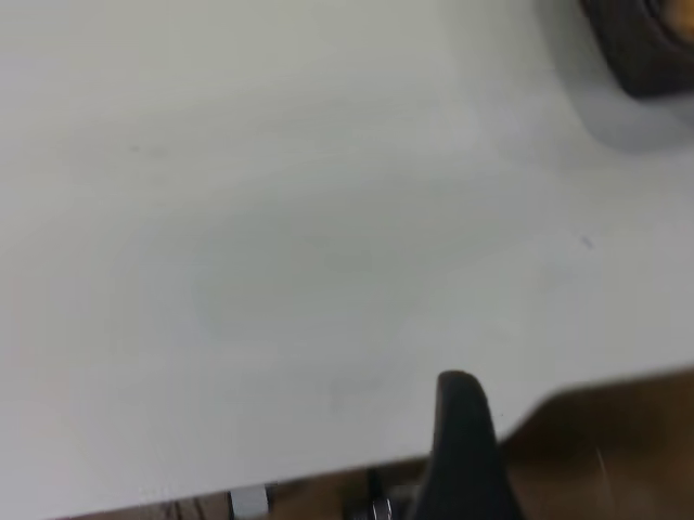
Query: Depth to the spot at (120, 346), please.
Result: 0.412 m
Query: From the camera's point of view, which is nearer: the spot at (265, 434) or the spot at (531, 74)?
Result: the spot at (265, 434)
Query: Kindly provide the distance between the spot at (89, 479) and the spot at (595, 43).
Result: 0.447 m
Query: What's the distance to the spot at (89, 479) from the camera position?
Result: 0.386 m
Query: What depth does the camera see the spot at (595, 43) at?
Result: 0.489 m
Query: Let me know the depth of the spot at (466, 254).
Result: 0.435 m
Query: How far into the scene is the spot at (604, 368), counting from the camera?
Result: 0.409 m
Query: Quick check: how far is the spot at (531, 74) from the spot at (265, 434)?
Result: 0.312 m
